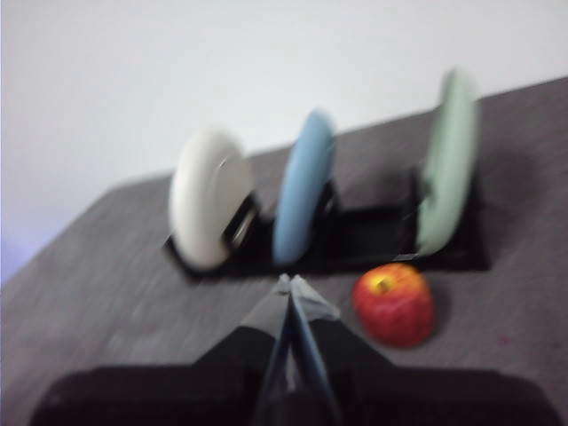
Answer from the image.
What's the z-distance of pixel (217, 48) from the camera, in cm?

Pixel (217, 48) sits about 78.6 centimeters away.

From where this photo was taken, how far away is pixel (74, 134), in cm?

I'd estimate 101.5 centimeters.

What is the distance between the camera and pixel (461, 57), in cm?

Around 68.4 centimeters.

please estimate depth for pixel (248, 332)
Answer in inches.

3.7 inches or so.

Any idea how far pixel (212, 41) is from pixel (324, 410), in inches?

It's about 31.8 inches.

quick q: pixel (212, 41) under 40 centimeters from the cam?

no

